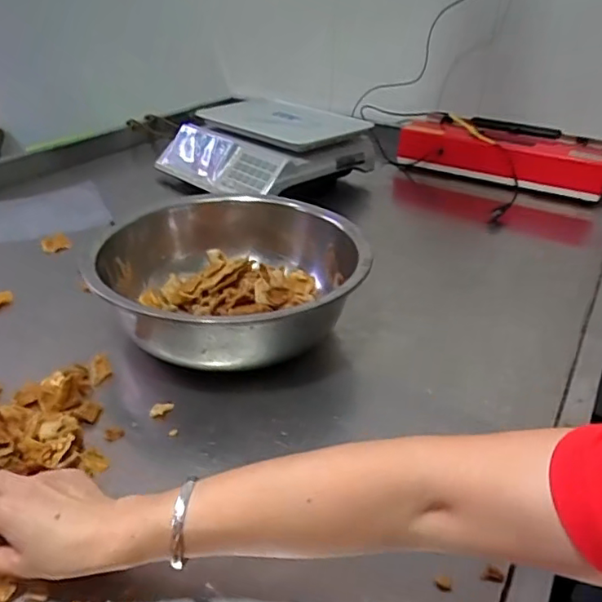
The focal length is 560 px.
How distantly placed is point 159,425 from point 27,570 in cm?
19.7

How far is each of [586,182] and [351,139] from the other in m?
0.435

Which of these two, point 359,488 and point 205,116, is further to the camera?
point 205,116

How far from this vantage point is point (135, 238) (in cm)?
75.1

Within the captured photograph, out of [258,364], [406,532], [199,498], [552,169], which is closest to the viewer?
[406,532]

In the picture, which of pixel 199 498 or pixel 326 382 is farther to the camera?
pixel 326 382

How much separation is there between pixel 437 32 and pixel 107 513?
3.253 ft

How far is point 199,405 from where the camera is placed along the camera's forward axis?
23.77 inches

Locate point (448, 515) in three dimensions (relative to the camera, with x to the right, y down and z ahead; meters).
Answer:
(0.086, 0.125, 0.326)

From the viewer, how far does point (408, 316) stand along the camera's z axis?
0.742m

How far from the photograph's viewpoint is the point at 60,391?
1.892ft

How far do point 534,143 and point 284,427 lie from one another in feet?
2.476

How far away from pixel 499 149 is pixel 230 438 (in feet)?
2.499

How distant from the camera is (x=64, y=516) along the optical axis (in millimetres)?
395

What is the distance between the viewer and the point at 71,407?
58.3 centimetres

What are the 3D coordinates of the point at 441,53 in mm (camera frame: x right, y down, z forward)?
(284, -501, 1127)

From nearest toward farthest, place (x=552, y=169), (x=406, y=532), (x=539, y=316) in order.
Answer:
(x=406, y=532), (x=539, y=316), (x=552, y=169)

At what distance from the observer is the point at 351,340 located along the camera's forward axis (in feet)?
2.269

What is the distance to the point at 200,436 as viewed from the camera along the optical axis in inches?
22.20

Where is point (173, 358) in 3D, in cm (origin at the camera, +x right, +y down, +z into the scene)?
(-14.2, 6.4, 61.9)

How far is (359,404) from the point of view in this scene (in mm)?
607

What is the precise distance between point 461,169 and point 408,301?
17.39 inches
